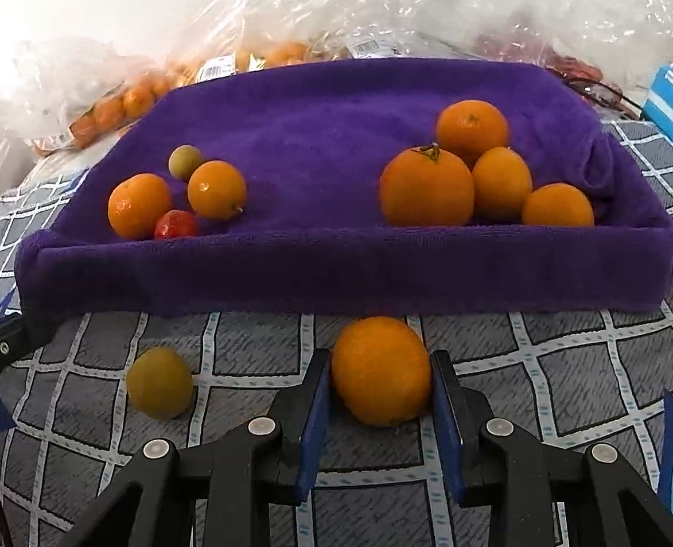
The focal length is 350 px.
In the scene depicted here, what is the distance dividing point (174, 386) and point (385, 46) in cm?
30.3

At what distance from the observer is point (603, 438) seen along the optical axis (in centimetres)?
8.9

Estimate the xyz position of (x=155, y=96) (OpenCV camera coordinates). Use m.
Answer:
(-0.227, -0.210, 0.351)

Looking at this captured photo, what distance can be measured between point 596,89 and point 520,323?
281 millimetres

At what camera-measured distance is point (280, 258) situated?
4.94 inches

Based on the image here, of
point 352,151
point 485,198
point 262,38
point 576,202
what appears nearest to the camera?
point 576,202

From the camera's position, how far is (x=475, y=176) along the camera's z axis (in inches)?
5.94

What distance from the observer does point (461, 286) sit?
124 mm

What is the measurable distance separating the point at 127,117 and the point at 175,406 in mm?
377

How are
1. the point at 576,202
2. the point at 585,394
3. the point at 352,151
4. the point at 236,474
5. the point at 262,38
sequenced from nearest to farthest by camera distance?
the point at 236,474 → the point at 585,394 → the point at 576,202 → the point at 352,151 → the point at 262,38

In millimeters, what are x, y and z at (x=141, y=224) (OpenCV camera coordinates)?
(-109, -26, 174)

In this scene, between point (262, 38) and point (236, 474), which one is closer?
point (236, 474)

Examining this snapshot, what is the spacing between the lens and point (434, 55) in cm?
26.6

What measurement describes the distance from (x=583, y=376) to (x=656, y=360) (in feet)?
0.134

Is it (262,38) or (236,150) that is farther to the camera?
(262,38)

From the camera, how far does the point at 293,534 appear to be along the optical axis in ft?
0.294

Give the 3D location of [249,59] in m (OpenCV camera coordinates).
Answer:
(-0.091, -0.206, 0.293)

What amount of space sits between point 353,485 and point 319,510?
0.014 m

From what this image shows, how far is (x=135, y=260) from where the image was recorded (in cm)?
13.4

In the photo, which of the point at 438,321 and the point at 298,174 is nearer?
the point at 438,321

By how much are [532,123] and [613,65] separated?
20.7 centimetres

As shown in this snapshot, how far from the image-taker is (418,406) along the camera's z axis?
0.339ft

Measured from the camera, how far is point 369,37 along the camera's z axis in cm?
26.7
